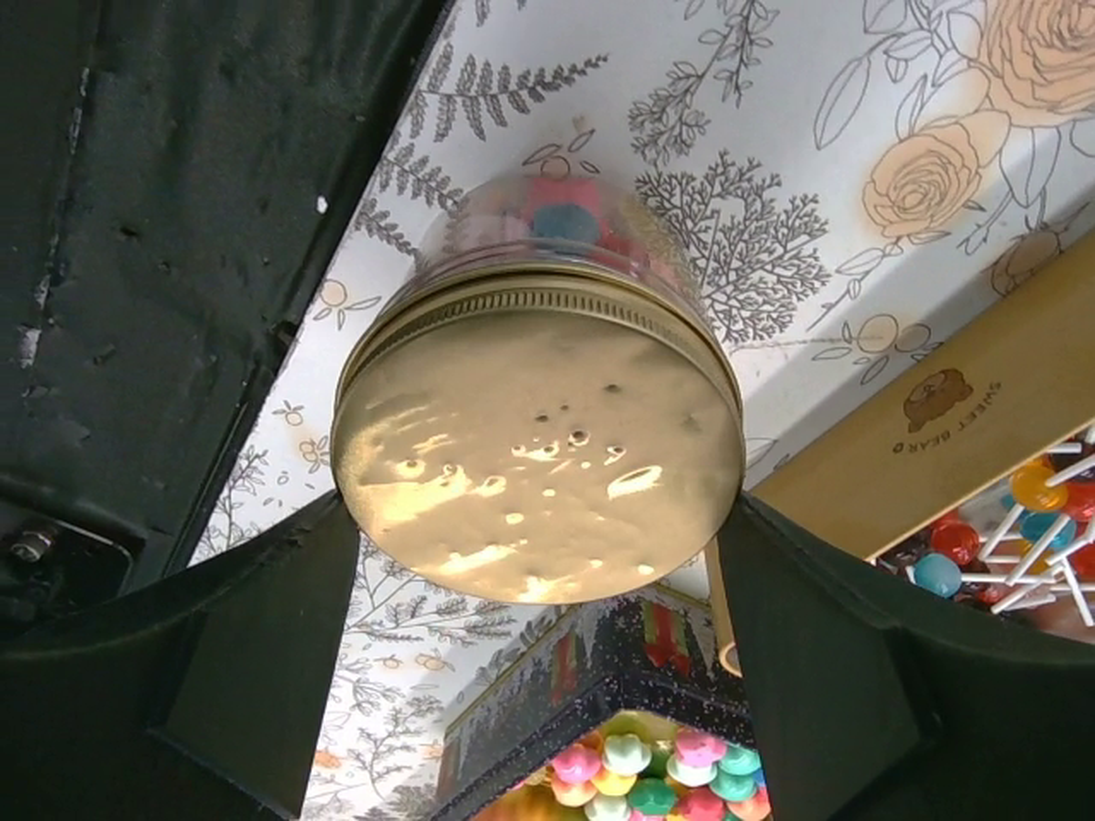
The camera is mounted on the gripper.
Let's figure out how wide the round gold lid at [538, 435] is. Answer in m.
It measures about 0.079 m.

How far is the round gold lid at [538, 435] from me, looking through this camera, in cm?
It's 12.6 cm away.

